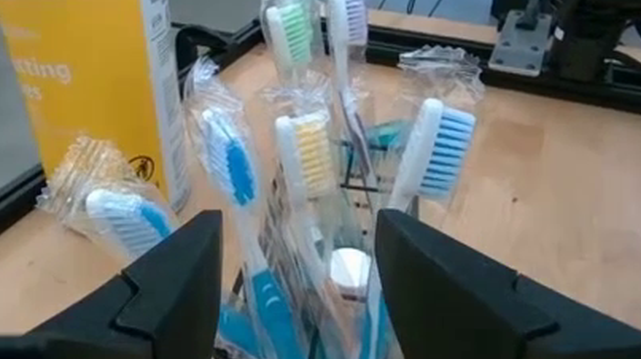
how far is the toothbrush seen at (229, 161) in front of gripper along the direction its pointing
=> 3.5 cm
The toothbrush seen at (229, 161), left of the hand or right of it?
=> Left
